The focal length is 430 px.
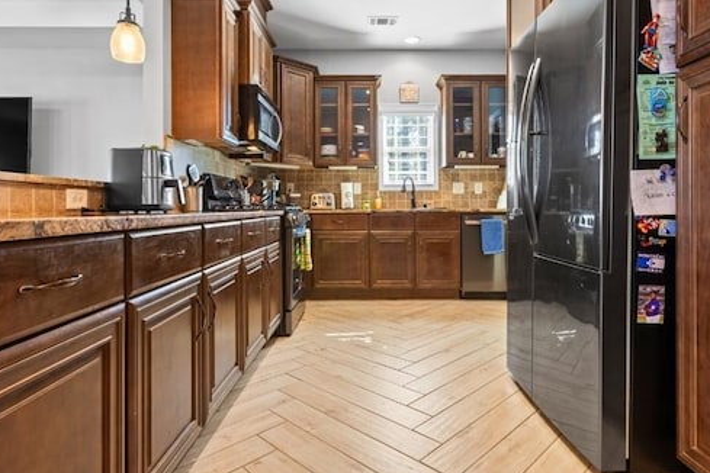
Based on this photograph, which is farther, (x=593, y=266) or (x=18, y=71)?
(x=18, y=71)

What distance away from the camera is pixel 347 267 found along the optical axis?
4.16 meters

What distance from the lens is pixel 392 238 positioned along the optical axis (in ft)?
13.6

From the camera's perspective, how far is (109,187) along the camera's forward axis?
1.96 m

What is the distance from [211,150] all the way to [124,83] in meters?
1.76

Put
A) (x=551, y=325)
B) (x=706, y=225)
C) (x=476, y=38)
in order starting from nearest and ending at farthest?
(x=706, y=225), (x=551, y=325), (x=476, y=38)

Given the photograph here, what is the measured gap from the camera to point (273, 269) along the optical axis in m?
2.85

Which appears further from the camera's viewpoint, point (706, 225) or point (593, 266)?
point (593, 266)

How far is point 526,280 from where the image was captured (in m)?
2.01

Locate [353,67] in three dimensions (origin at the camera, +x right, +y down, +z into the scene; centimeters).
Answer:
(-1, -187, 466)

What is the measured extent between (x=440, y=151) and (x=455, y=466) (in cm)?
365

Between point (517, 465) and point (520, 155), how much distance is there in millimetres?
1250

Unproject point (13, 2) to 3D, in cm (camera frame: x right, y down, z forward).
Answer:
(-283, -195, 353)

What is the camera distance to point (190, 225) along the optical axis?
1493 millimetres

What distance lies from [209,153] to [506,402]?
2487mm

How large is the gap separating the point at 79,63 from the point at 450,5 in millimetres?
3522

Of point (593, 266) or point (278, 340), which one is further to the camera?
point (278, 340)

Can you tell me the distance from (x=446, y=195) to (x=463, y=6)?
190 centimetres

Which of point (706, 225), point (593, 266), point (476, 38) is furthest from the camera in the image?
point (476, 38)

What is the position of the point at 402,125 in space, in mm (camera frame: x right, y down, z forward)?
(544, -1258, 4784)

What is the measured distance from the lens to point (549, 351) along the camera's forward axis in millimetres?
1776

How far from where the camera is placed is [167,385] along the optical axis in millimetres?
1310

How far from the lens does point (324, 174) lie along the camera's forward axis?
4.70 meters
